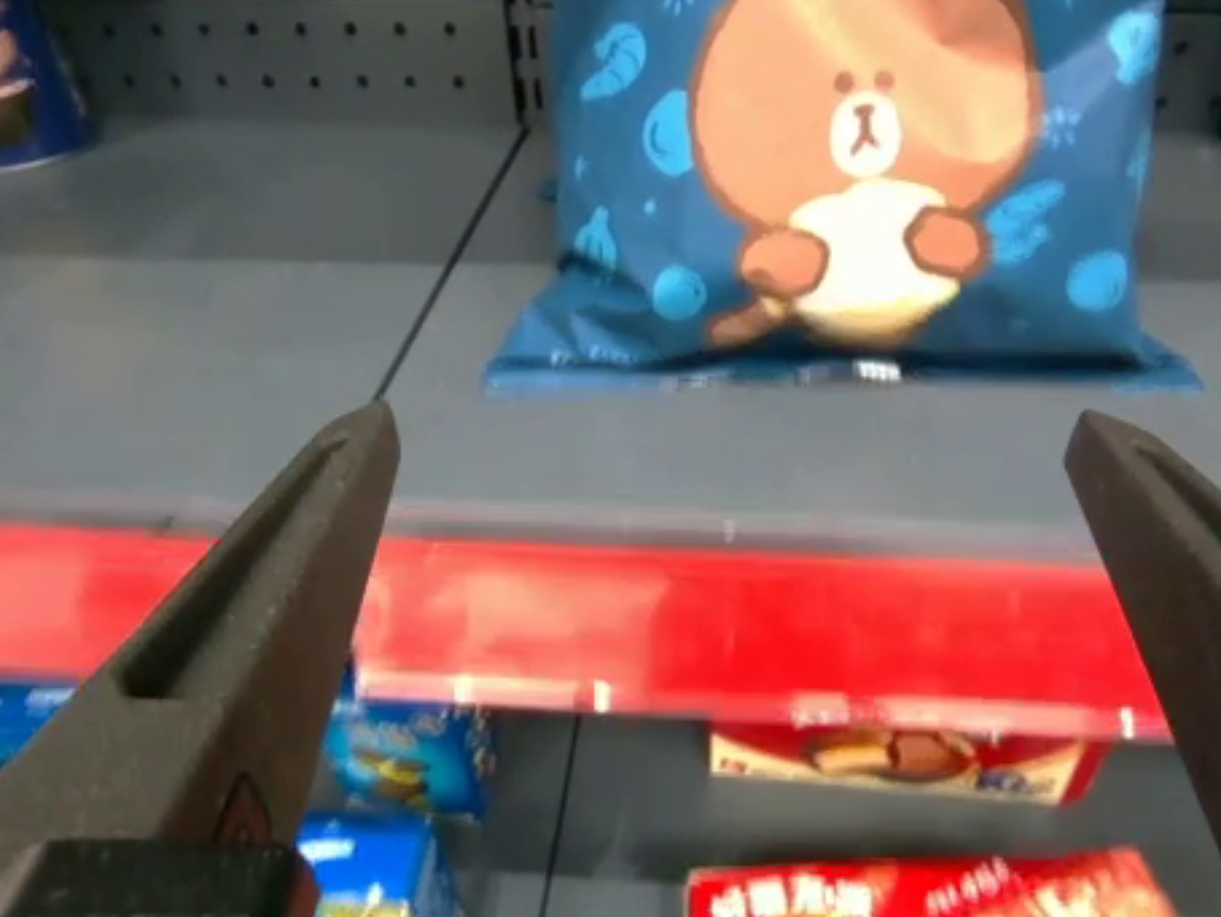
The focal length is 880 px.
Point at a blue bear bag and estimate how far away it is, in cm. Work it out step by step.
Location: (856, 143)
Opposite edges: (559, 184), (1145, 179)
Apparent size = √((1145 − 559)² + (184 − 179)²) = 586 px
True size ≈ 15.4 cm
Distance = focal length × true size / apparent size = 880 × 15.4 / 586 = 23.1 cm
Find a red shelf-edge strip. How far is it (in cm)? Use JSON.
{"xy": [738, 635], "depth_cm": 21.4}
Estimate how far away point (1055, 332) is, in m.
0.24
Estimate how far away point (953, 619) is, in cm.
20.7
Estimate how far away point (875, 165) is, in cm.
21.4
